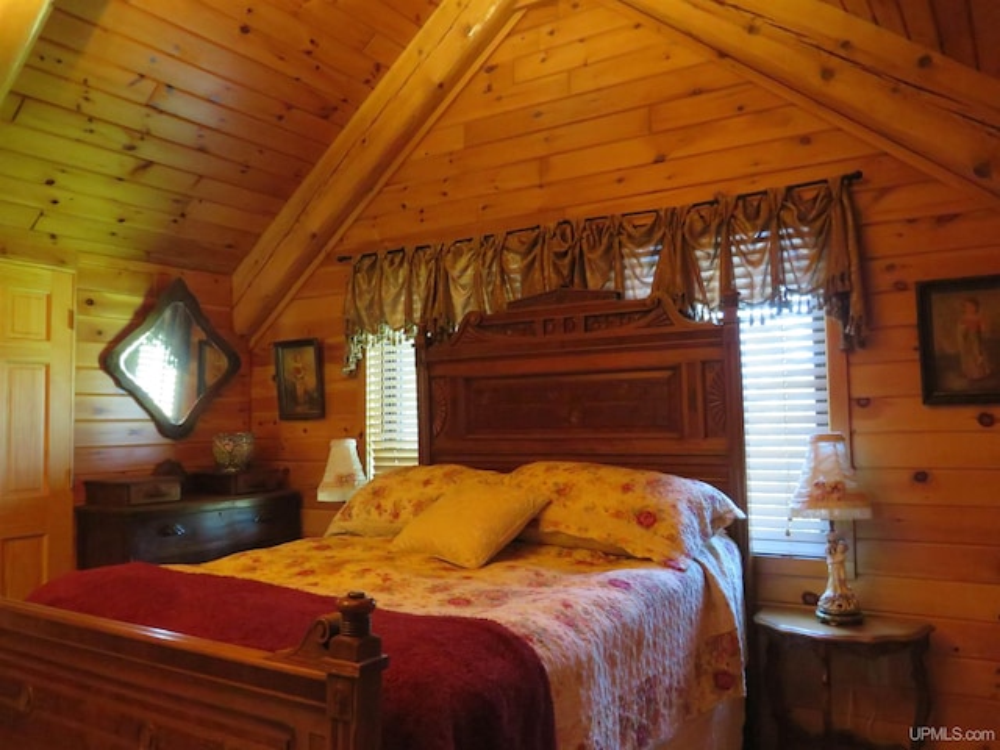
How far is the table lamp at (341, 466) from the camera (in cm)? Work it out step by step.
Endpoints: (354, 438), (336, 502)
Real size: about 33.8 cm
Apparent size = sqrt((354 - 336)^2 + (502 - 438)^2) = 66 px
Focal length: about 800 px
Distance from the camera = focal length * real size / apparent size = 800 * 33.8 / 66 = 409.7 cm
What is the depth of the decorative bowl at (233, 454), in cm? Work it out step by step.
Endpoints: (212, 451), (253, 451)
Real size: about 22.9 cm
Apparent size = 253 - 212 = 41 px
Distance from the camera = focal length * real size / apparent size = 800 * 22.9 / 41 = 446.8 cm
